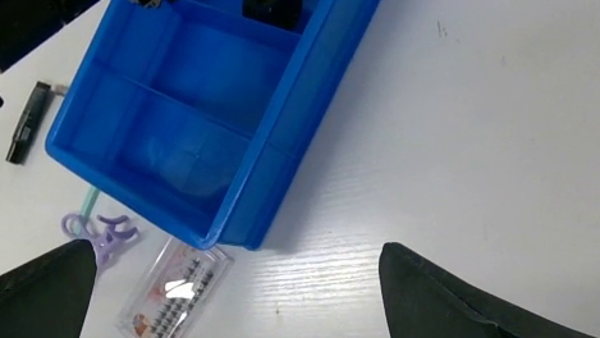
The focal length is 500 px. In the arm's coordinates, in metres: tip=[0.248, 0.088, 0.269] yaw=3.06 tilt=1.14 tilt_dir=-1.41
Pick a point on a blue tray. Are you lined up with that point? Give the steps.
Blue tray: pixel (193, 150)
Going straight down, the gripper lands at: (405, 280)
Error right in the picture ≈ -0.182 m
Error up in the picture ≈ 0.120 m
Picture right, in the arm's axes = (cos(yaw), sin(yaw)) = (cos(3.06), sin(3.06)) = (-0.997, 0.082)
Picture up, in the arm's axes = (-sin(yaw), cos(yaw)) = (-0.082, -0.997)
Move = error right · picture right + error up · picture up = -0.182 · (-0.997, 0.082) + 0.120 · (-0.082, -0.997) = (0.172, -0.135) m
Target = tip + move = (0.248, 0.088) + (0.172, -0.135) = (0.420, -0.047) m
Length of the move = √(0.172² + (-0.135)²) = 0.219 m
Lined up (within 0.02 m)? 0.219 ≥ 0.02, so no
